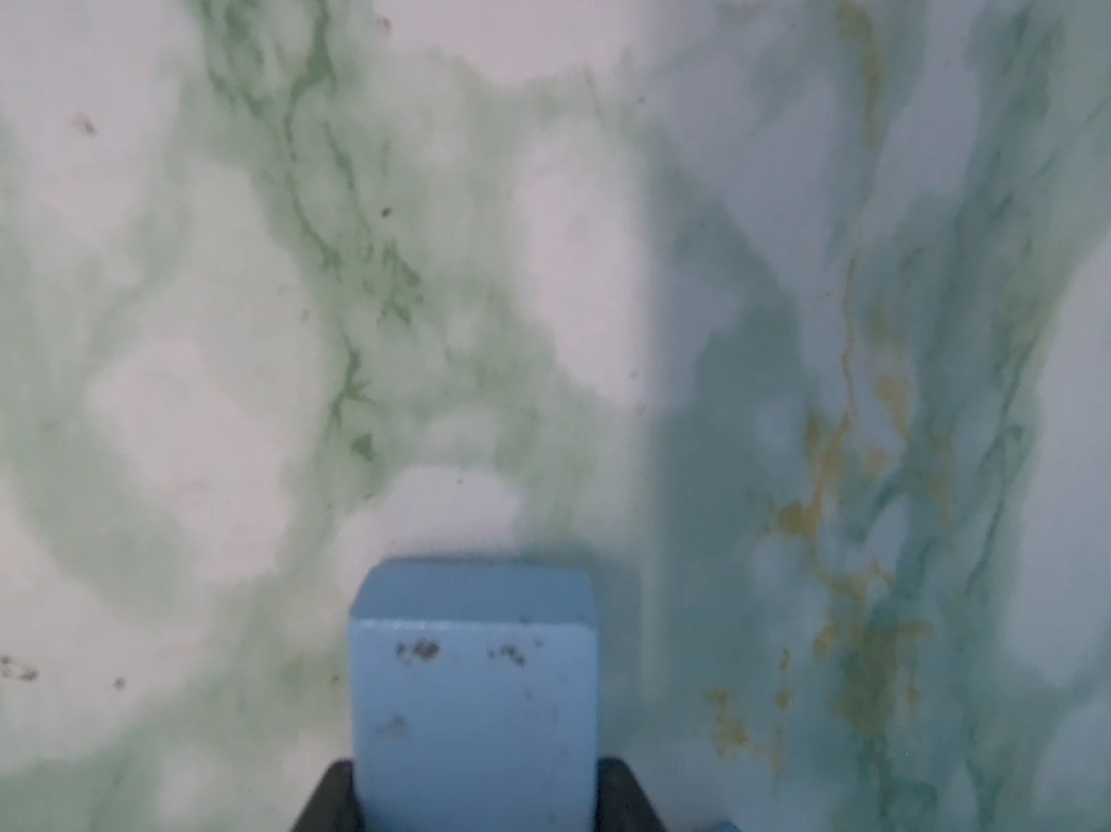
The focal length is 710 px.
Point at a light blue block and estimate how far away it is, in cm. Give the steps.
Pixel: (469, 637)
Edge pixels: (360, 803), (593, 803)
Apparent size = 593 − 360 = 233 px
Actual size ≈ 2.7 cm
Distance = focal length × actual size / apparent size = 710 × 2.7 / 233 = 8.2 cm
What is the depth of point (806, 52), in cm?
9.8
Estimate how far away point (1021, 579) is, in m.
0.13
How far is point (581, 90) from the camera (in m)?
0.09
